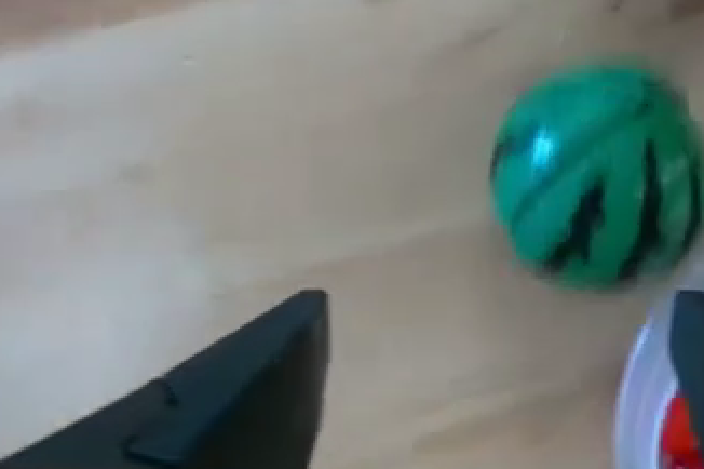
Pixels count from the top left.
Counting only the direction the gripper points, the striped melon is ahead of the jaw tips by 3 inches.
The sideways correction needed to align the end effector with the striped melon is 1 inch right.
